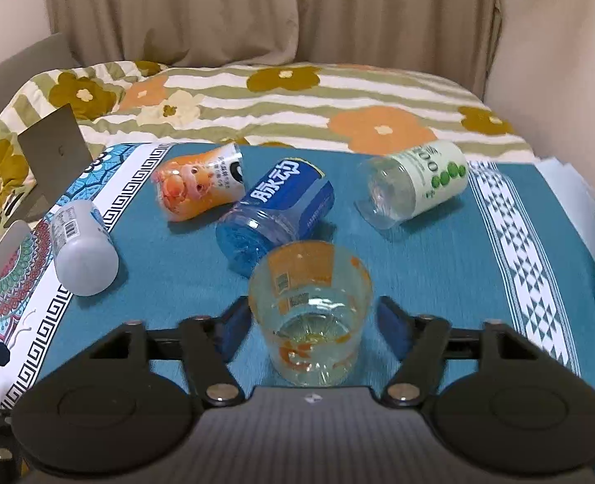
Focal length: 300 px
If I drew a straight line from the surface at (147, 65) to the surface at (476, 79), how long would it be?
That's roughly 1570 mm.
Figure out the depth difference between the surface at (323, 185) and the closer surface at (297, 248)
94 mm behind.
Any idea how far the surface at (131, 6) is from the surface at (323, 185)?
It comes to 1522 mm.
